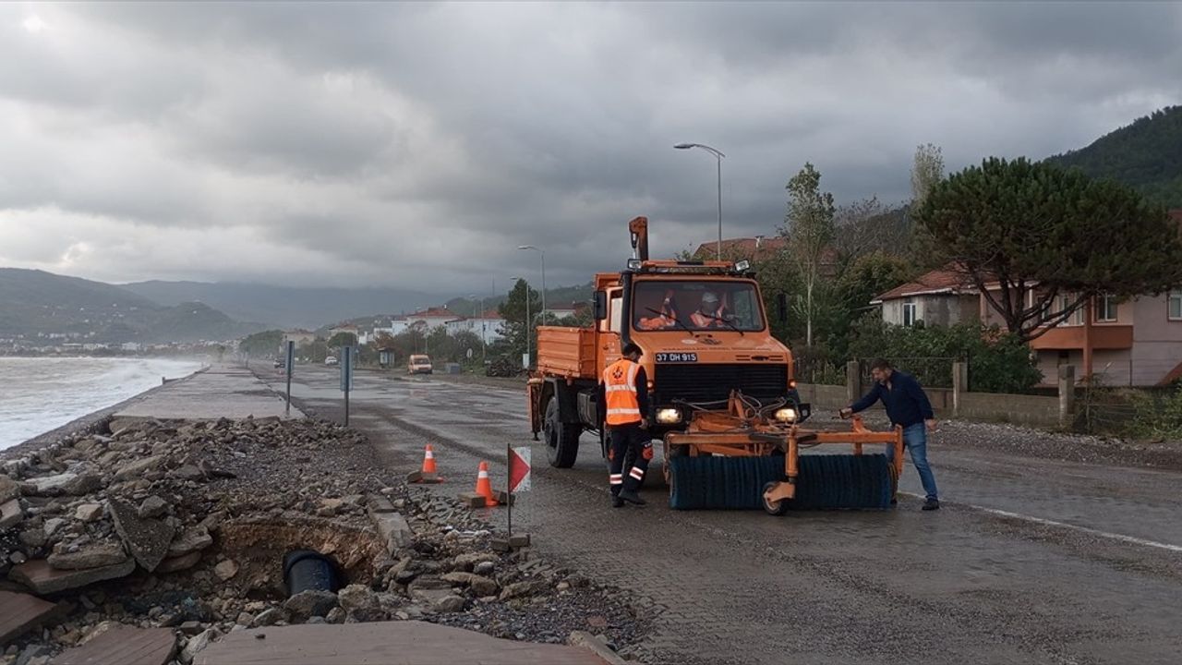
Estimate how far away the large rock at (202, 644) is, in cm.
691.4
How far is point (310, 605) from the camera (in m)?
7.14
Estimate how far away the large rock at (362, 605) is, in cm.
701.6
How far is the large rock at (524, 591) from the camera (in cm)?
752.0
